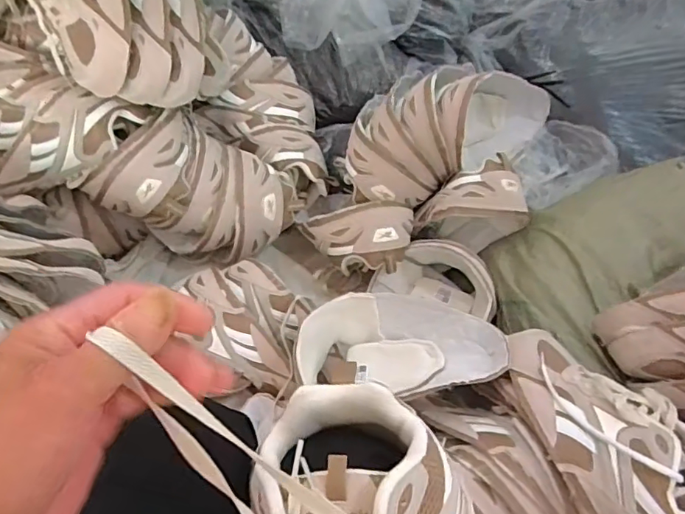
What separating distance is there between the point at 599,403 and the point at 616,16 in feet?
2.823

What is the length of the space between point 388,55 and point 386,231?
447 millimetres

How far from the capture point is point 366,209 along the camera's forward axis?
744mm

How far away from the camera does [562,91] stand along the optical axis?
98.4 cm

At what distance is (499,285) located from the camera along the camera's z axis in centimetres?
75.1

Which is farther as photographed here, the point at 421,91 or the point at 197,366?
the point at 421,91

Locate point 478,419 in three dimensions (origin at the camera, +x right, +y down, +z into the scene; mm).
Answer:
(148, 177, 570)

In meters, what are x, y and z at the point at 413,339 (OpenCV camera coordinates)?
(0.087, 0.101, 0.645)

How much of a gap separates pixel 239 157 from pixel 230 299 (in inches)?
9.05

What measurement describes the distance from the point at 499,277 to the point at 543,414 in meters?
0.281

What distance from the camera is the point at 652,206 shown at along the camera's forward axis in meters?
0.749

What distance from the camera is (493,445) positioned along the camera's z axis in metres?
0.534

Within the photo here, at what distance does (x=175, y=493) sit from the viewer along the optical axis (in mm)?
288

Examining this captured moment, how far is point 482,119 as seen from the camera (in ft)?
2.788

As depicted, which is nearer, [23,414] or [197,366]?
[23,414]

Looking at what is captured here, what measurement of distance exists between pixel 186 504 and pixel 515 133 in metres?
0.793

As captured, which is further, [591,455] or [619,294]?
[619,294]

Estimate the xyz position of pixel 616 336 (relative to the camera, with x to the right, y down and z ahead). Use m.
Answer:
(0.316, 0.092, 0.605)

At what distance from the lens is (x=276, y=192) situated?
777 mm

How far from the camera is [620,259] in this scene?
72.0cm

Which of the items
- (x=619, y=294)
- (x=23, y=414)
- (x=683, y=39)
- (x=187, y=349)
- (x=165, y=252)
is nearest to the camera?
(x=23, y=414)

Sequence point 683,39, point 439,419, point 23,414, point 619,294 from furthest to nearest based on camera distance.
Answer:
1. point 683,39
2. point 619,294
3. point 439,419
4. point 23,414
